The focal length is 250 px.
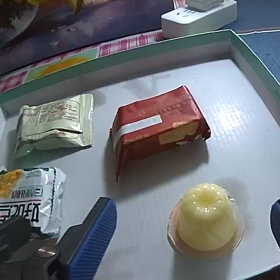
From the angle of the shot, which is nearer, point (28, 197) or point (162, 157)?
point (28, 197)

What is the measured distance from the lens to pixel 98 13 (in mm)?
332

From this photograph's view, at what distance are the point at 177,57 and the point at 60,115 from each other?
139 millimetres

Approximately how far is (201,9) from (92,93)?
0.177 metres

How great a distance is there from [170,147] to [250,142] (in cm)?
6.3

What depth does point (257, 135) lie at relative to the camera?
7.35 inches

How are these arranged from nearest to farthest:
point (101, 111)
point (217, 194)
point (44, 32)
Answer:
1. point (217, 194)
2. point (101, 111)
3. point (44, 32)

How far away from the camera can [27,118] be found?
240mm

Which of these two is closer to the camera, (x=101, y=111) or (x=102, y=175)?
(x=102, y=175)

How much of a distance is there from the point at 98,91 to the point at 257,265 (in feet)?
0.743

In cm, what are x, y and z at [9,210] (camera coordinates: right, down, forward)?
(-10.0, 5.2, 16.6)

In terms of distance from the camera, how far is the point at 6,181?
0.183m

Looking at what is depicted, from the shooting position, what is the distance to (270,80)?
18.9 centimetres

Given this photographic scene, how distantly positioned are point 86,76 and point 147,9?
144 mm

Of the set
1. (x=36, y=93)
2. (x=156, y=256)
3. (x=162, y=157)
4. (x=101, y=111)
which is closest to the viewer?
(x=156, y=256)

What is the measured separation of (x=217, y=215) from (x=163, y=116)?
0.294 ft

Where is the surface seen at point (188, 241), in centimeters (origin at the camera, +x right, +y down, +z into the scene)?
(2.7, 6.1, 14.1)

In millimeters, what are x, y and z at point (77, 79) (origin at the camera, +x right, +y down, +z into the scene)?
(-72, -67, 275)

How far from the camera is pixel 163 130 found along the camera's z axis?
7.06 inches

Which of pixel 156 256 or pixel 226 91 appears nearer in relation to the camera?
pixel 156 256

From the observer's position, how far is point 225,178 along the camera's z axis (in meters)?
0.171

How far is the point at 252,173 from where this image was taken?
168 millimetres

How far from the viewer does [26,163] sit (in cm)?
23.0
